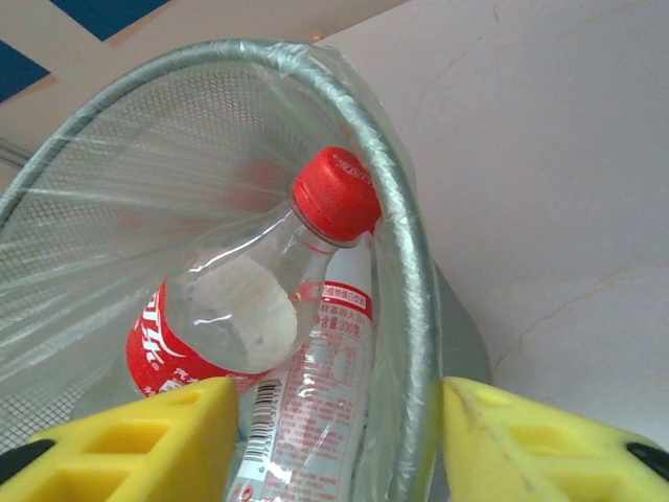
Question: Which way do we move the bin located at (x=193, y=143) to line it up with the gripper, right or left in the photo?
Answer: right

Question: If the gripper has to get closer to the bin located at (x=193, y=143), which way should it move vertically in the image, down or up?
Answer: up

Question: Would the fingertips go beyond being level with the bin located at (x=193, y=143) if the gripper moved 12 cm the way it points?
Answer: no

Question: Which horizontal direction, as seen in the wrist camera image, should the large bottle located at (x=233, y=311) be moved so it's aligned with the gripper?
Answer: right

Question: Within the camera frame, is the bin located at (x=193, y=143) situated up or down from the large bottle located at (x=233, y=311)?
Answer: up

